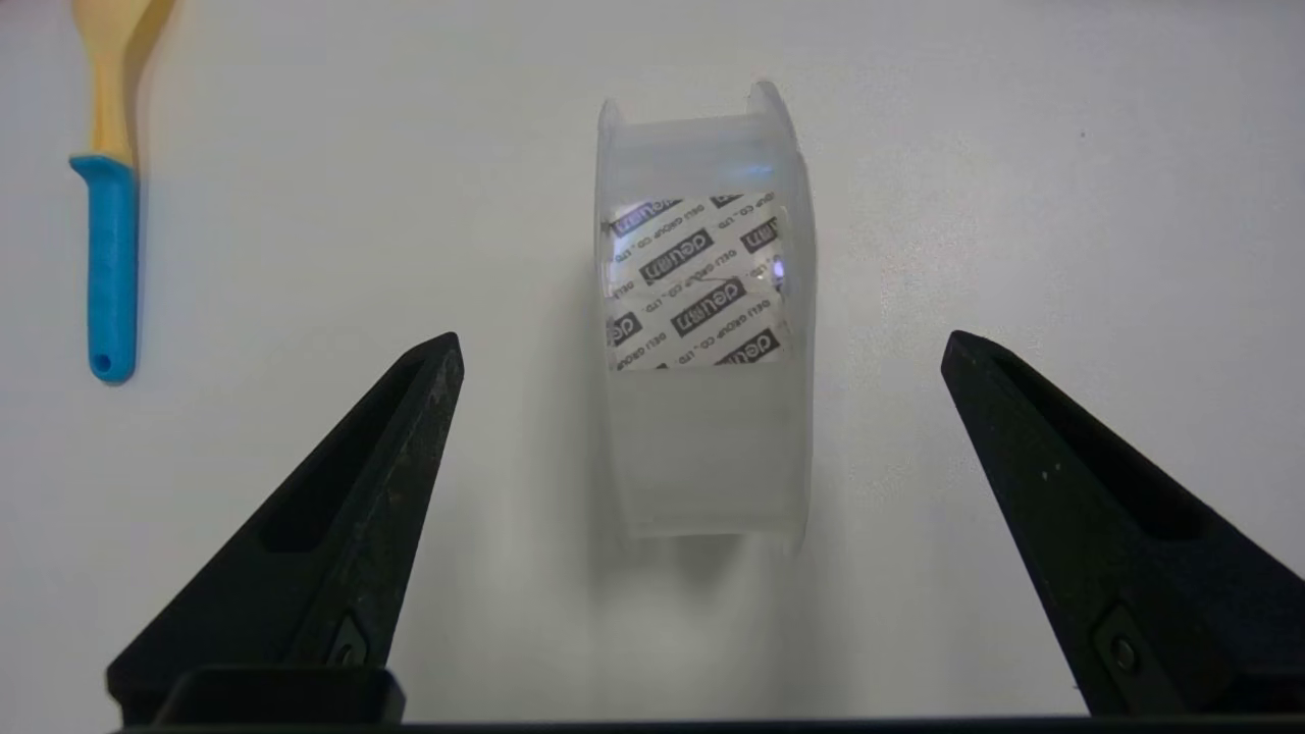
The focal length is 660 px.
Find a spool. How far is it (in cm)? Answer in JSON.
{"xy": [705, 428], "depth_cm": 12.7}
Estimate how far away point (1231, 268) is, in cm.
19.6
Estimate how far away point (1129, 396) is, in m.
0.195
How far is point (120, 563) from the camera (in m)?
0.234
